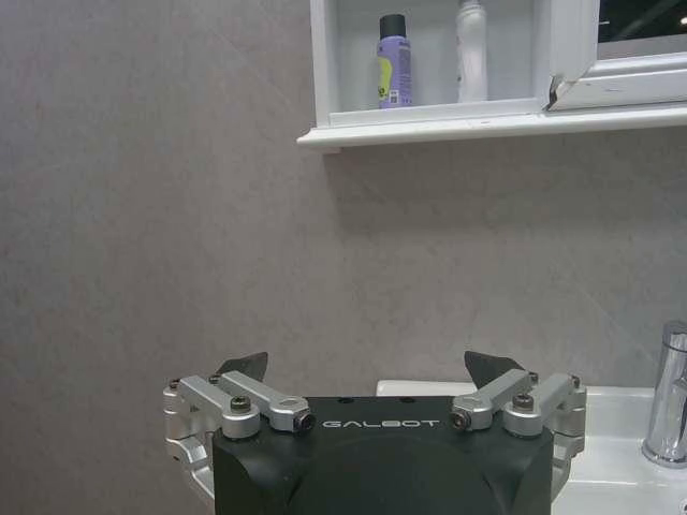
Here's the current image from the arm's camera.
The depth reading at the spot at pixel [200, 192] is 704 mm.
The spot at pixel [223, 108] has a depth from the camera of 671 mm.
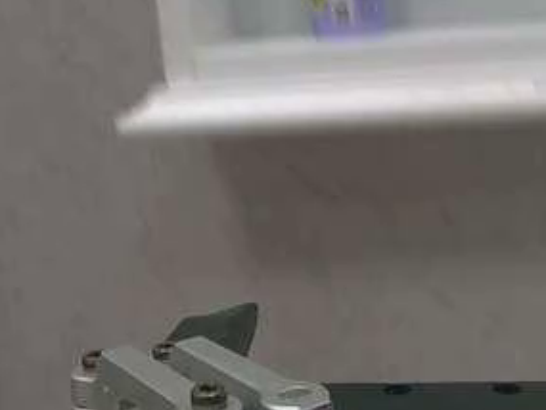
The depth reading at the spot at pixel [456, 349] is 549 mm.
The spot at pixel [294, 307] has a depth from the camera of 567 mm.
